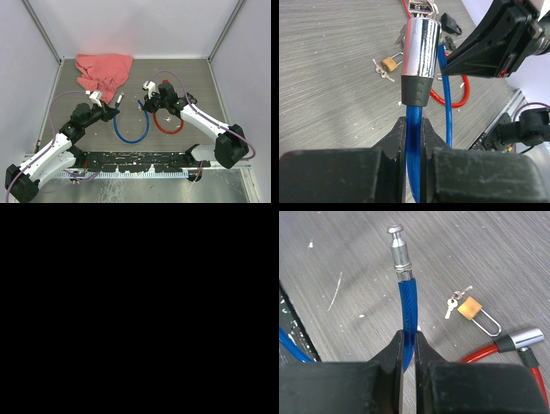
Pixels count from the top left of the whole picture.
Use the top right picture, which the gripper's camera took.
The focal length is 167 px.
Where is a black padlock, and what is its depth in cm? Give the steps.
Location: (450, 23)
Edge pixels: (440, 18), (460, 35)
Size in pixels = sqrt((460 - 440)^2 + (35 - 18)^2) = 26 px
True size ≈ 8.7 cm
Distance from the camera = focal length * true size / size in pixels = 167 * 8.7 / 26 = 55.9 cm
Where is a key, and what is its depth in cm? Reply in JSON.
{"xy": [421, 7], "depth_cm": 11.6}
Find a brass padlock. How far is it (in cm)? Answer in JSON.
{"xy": [390, 63], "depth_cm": 36.4}
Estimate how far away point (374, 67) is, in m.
0.35
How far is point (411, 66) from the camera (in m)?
0.11
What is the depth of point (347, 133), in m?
0.28
